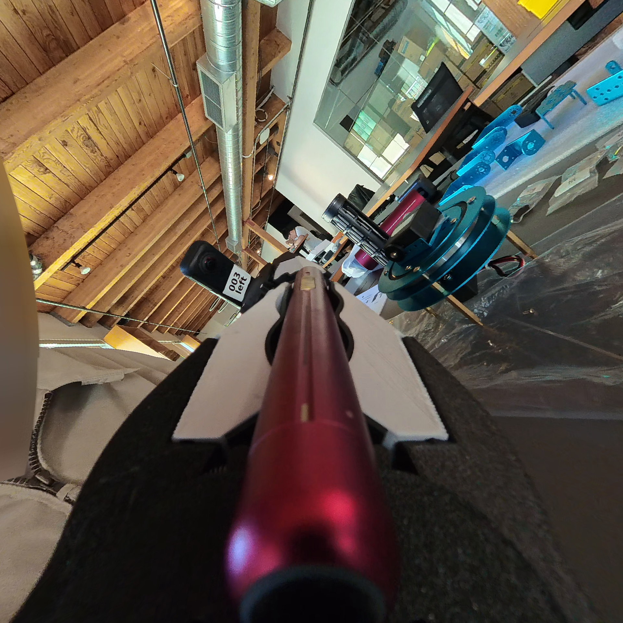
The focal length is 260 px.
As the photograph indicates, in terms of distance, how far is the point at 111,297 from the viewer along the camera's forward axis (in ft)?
14.93

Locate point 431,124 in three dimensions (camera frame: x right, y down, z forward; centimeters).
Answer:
(107.9, -168.4, 235.8)

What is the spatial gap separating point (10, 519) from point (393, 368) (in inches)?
10.64

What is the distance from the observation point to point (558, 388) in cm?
14.2

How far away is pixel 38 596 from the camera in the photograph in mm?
41

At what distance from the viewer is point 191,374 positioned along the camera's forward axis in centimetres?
7.9

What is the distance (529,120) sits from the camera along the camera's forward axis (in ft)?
1.30

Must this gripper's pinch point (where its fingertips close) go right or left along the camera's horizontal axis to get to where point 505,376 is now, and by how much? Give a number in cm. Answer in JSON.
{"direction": "right", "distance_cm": 12.9}

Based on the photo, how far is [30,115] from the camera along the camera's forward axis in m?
2.03

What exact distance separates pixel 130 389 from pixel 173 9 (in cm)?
373.2

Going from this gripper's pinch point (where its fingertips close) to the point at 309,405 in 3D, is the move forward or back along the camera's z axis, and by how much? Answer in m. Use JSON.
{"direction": "back", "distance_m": 0.099}

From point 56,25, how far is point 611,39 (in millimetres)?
3347

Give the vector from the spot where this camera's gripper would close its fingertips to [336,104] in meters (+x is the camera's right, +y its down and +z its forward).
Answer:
(0.436, -3.605, 4.429)

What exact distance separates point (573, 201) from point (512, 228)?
54 millimetres

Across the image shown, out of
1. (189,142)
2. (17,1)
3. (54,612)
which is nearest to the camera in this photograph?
(54,612)

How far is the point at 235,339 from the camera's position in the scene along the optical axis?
3.65 inches

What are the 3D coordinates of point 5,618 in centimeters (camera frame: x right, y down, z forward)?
(-16.4, 16.5, 14.0)

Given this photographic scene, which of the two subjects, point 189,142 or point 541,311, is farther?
point 189,142

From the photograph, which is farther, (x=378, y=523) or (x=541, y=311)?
(x=541, y=311)

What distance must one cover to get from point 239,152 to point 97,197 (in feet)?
6.79

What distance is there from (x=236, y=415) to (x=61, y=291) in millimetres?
5241

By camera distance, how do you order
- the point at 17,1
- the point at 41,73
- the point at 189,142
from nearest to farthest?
the point at 17,1
the point at 41,73
the point at 189,142

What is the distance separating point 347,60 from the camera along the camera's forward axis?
3.94 meters

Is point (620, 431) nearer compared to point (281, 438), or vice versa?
point (281, 438)

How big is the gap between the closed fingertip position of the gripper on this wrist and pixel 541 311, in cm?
16.3

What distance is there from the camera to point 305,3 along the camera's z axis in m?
3.57

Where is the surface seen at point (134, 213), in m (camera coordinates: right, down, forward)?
(-2.744, -1.514, 4.044)
